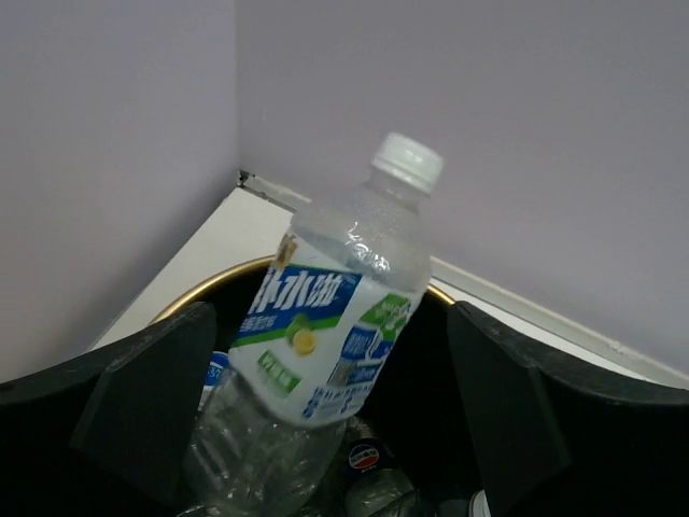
* **lateral correction for the bottle seen at (377, 481):** Right
* **the bottle seen at (377, 481) depth:** 337 mm
